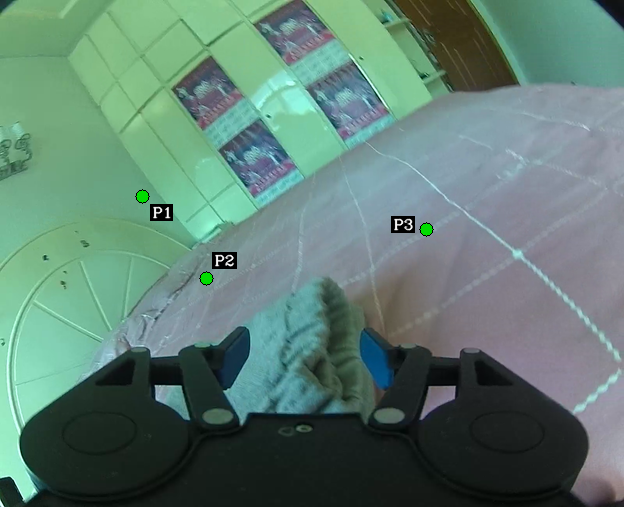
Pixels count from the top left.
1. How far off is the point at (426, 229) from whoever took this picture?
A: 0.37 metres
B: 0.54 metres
A
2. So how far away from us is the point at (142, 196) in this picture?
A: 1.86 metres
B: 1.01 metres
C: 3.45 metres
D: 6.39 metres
A
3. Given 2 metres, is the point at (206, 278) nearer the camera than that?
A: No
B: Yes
B
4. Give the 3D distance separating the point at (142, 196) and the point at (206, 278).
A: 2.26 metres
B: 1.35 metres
B
